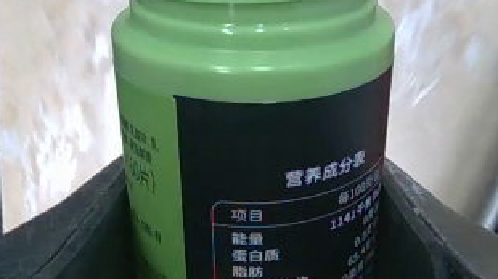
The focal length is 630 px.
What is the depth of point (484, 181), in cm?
39.7
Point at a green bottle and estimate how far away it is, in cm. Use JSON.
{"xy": [256, 52], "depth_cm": 9.2}
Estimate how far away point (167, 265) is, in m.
0.110
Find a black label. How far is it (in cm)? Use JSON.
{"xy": [280, 178], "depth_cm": 9.8}
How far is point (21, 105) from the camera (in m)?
0.408
